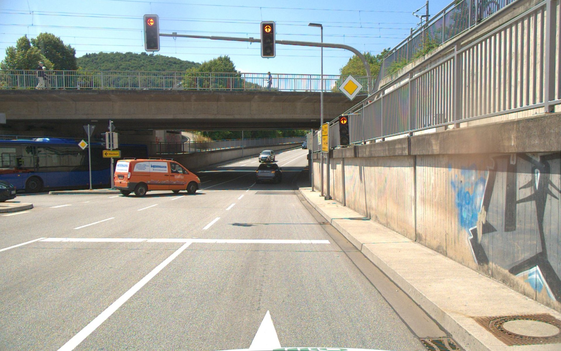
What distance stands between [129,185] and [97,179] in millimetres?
8847

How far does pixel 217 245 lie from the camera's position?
31.7 ft

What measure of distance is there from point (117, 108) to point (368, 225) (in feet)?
89.4

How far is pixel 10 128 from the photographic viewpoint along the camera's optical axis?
37020 millimetres

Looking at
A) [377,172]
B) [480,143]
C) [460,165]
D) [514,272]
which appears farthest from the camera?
[377,172]

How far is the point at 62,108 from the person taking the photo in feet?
110

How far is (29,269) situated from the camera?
734 centimetres

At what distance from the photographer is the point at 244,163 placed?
6628cm

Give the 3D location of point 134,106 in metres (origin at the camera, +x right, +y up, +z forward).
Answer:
(-11.03, 4.57, 34.50)

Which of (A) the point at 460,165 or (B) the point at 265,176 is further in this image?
(B) the point at 265,176

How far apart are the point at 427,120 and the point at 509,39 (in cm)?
302

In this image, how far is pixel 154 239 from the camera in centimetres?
1032

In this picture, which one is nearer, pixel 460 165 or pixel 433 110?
pixel 460 165

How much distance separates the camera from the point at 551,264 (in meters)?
4.82

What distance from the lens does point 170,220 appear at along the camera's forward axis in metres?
14.2

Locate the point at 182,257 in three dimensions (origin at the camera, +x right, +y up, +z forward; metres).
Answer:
(-1.80, -1.41, 8.23)

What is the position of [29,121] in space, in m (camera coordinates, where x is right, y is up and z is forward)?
(-18.84, 3.56, 34.71)

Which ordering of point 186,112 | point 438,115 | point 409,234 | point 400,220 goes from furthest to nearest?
point 186,112 > point 400,220 > point 409,234 > point 438,115

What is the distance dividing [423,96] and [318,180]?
66.9 feet

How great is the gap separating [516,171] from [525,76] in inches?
40.5

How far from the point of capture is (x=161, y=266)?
7.45 metres

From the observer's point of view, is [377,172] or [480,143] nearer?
[480,143]

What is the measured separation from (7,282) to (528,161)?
6.77m
